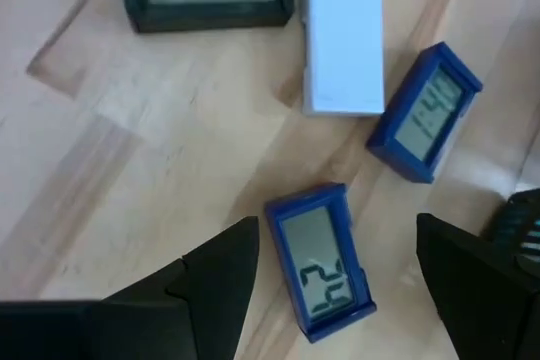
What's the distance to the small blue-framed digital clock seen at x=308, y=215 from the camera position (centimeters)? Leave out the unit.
14.0
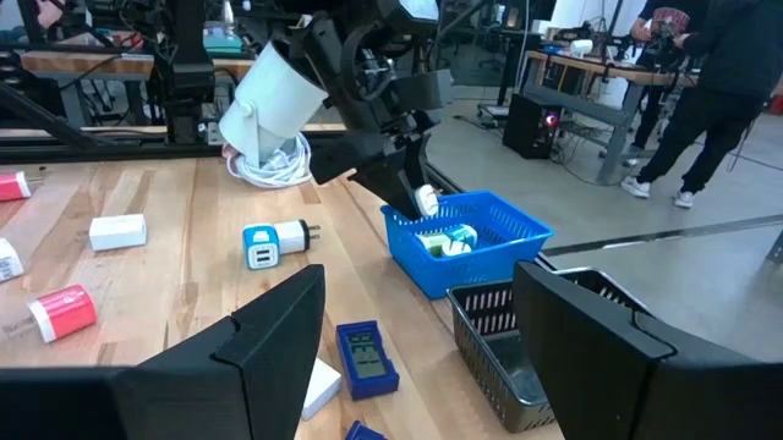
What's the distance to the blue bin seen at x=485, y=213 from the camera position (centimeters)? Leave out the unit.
49.0
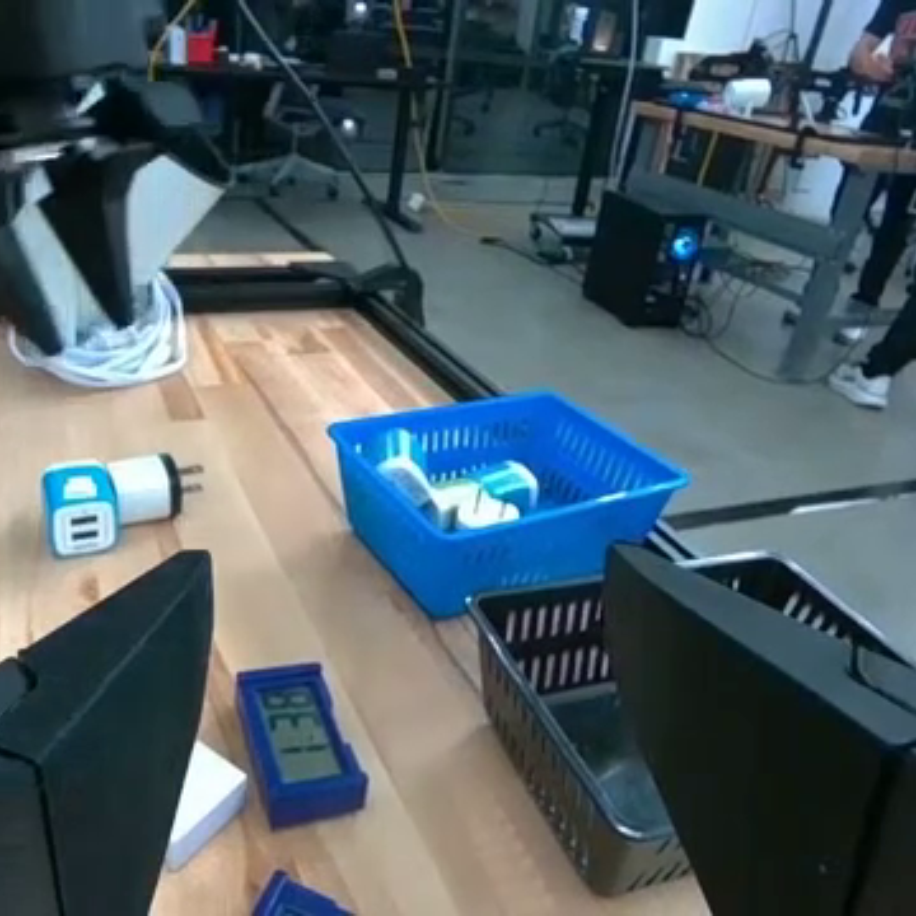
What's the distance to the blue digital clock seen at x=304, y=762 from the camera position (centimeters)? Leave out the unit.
29.9
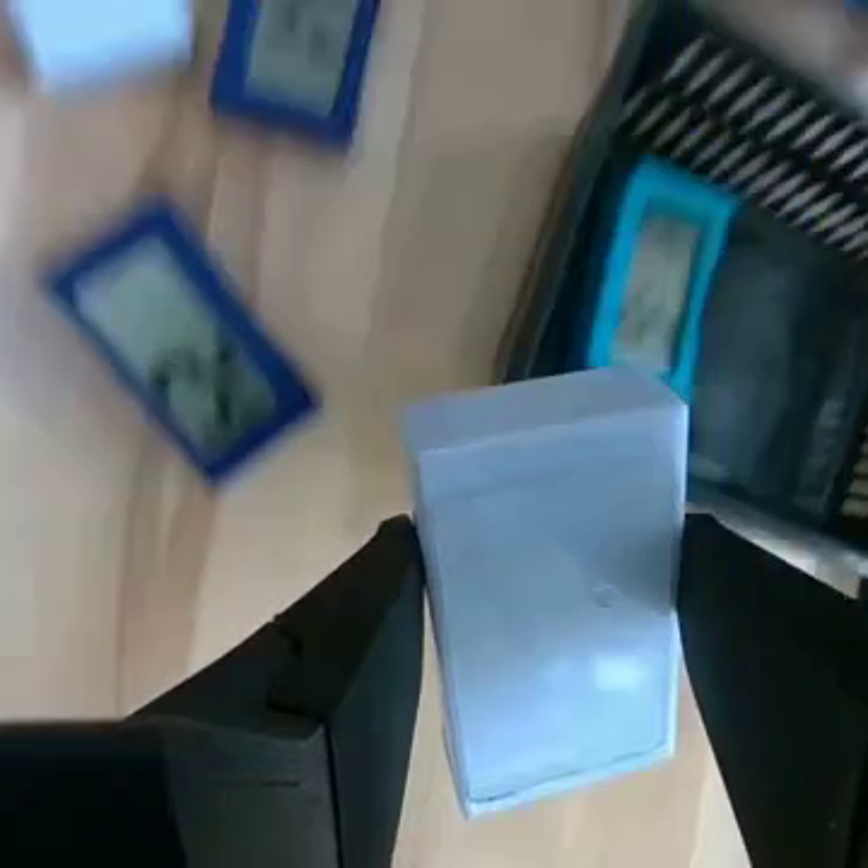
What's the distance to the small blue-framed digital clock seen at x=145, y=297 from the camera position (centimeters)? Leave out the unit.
18.2
